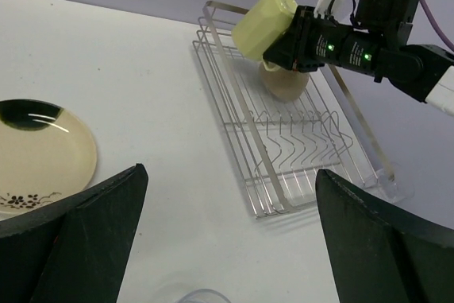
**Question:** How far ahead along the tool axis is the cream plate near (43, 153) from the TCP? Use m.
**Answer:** 0.149 meters

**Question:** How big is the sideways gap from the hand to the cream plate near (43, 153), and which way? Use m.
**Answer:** left 0.249 meters

